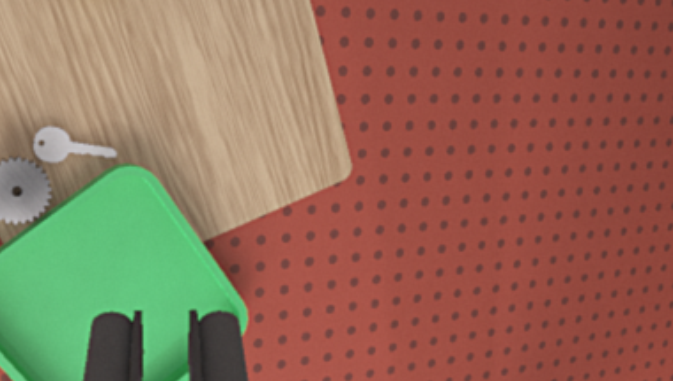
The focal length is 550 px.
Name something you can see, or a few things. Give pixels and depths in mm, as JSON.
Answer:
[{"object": "key", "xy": [62, 146], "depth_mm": 310}, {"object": "tray", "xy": [91, 273], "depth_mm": 333}, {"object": "gear", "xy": [16, 199], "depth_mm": 288}]

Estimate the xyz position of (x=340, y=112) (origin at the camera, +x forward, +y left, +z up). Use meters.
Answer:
(0.419, 0.002, 0.057)

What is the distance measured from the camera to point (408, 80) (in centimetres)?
44.5

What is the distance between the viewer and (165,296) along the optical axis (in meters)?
0.365

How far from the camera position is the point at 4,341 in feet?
1.013

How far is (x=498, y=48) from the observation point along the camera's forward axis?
485mm

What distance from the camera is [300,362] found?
17.26 inches

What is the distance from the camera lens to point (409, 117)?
17.80 inches

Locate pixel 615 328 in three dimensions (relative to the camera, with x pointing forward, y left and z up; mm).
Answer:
(623, -249, -133)

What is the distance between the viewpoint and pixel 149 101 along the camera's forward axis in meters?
0.339

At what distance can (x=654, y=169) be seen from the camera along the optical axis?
607 millimetres
